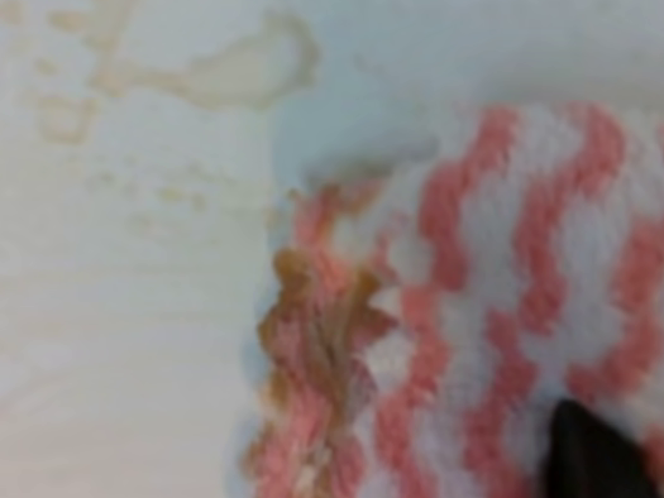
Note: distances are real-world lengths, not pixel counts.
Input: how far apart the point at (638,18) and the point at (208,261)
Output: Around 7.2cm.
Input: What's the depth to the point at (65,154)?
Output: Looks like 11.4cm.
Input: camera to the point at (65,472) distance pls
Output: Looks like 12.0cm.
Input: How far is the point at (638,18) from me, looking through this camera?
Output: Close to 11.3cm.
Input: The point at (320,114) — depth?
Output: Depth: 11.4cm.
Input: Please estimate how far the point at (320,114) lies from the point at (65,154).
Output: roughly 3.8cm
Input: What's the depth of the point at (208,261) in this frame?
Output: Approximately 11.6cm.
Input: What distance separates the point at (161,221) from the camera?
Output: 11.5cm or so.
